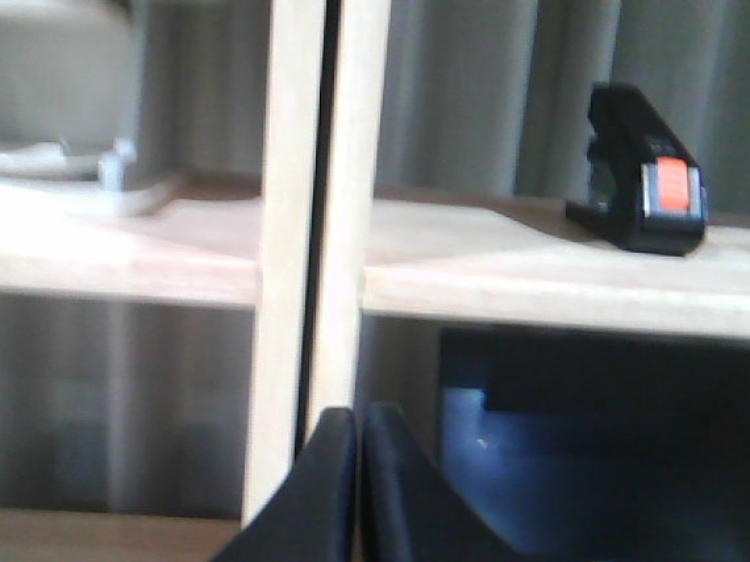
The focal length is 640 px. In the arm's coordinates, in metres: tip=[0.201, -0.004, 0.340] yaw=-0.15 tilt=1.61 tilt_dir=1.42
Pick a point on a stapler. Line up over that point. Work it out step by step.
Stapler: pixel (646, 207)
Where the gripper would land: (357, 447)
Offset right in the picture ≈ 0.160 m
Offset up in the picture ≈ 0.234 m
Picture right, in the arm's axes = (cos(yaw), sin(yaw)) = (cos(-0.15), sin(-0.15)) = (0.989, -0.149)
Picture up, in the arm's axes = (-sin(yaw), cos(yaw)) = (0.149, 0.989)
Move = offset right · picture right + offset up · picture up = 0.160 · (0.989, -0.149) + 0.234 · (0.149, 0.989) = (0.193, 0.208) m
Goal = tip + move = (0.201, -0.004) + (0.193, 0.208) = (0.394, 0.204) m
Distance to move = √(0.193² + 0.208²) = 0.284 m
Lined up to begin with (within 0.02 m)? 0.284 ≥ 0.02, so no
